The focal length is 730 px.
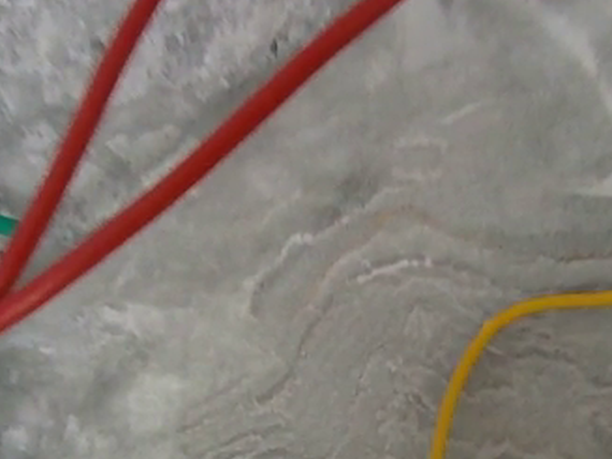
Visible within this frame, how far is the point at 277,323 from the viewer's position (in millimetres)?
114

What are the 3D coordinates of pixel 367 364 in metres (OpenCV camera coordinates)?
(0.009, 0.020, 0.108)

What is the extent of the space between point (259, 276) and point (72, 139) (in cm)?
3.9

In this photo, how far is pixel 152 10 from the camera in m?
0.123

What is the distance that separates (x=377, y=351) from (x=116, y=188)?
50 mm

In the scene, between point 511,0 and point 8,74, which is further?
point 8,74

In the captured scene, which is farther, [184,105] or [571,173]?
[184,105]

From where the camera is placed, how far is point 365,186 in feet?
0.359

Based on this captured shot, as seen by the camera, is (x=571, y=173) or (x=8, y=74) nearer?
(x=571, y=173)

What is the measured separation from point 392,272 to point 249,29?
0.141ft

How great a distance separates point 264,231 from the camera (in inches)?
4.53

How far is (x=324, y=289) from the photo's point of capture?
11.1cm

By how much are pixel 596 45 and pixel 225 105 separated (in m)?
0.056

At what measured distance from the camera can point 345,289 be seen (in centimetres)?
11.0

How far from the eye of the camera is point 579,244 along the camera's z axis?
0.098 m

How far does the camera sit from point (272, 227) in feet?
0.376

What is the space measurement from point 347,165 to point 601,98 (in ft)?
0.123

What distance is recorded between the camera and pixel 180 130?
0.121 meters

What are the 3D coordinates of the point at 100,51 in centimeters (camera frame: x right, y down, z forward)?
(-3.2, -2.8, 12.7)

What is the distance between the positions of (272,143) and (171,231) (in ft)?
0.071

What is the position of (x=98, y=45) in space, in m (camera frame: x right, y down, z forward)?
(-0.032, -0.029, 0.127)
